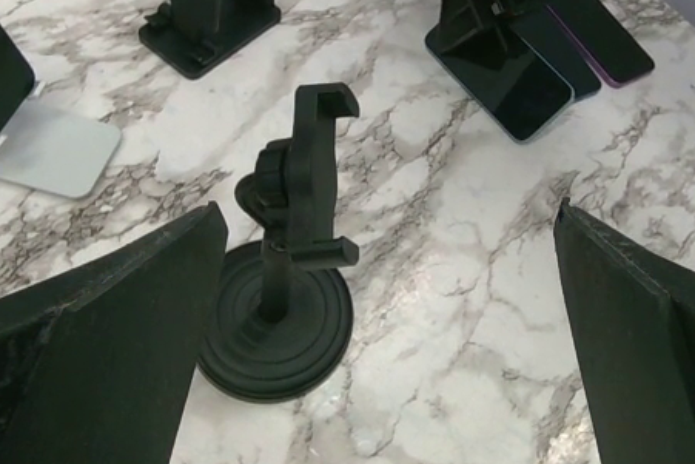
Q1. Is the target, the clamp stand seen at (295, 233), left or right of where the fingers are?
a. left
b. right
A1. a. left

